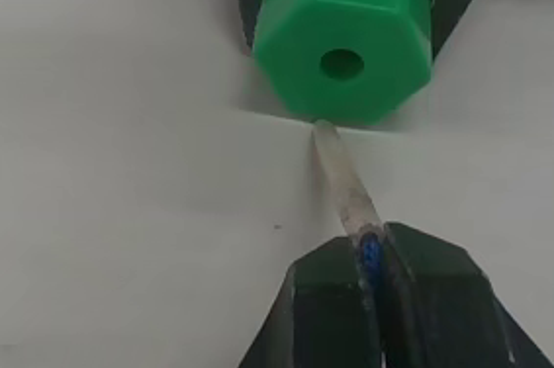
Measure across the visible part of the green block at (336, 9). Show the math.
True size ≈ 3.0 cm
Edges: (263, 0), (430, 21)
Size in the image = sqrt((430 - 263)^2 + (21 - 0)^2) = 168 px
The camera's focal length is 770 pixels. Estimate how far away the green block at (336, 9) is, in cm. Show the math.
Distance = focal length * true size / size in the image = 770 * 3.0 / 168 = 13.8 cm
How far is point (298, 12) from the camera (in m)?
0.126
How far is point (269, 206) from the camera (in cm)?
13.2
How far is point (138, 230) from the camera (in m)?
0.127
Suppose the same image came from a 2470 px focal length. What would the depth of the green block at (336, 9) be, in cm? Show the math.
Distance = focal length * true size / size in the image = 2470 * 3.0 / 168 = 44.1 cm
